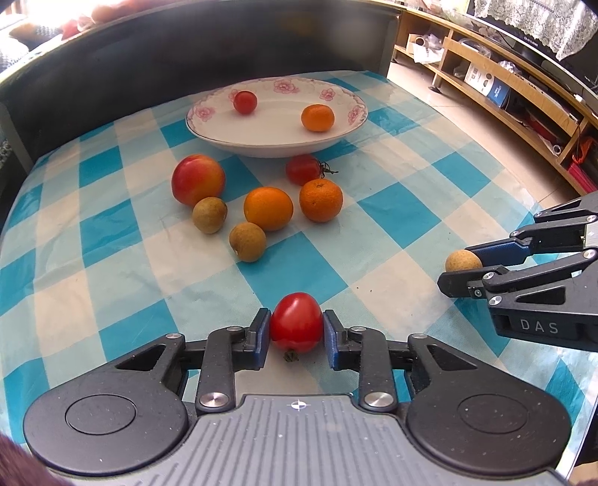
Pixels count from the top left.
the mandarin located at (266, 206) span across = 3 centimeters
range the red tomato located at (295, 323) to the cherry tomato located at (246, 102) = 25 centimeters
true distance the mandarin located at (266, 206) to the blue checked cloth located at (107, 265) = 13 centimeters
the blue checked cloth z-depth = 17 centimeters
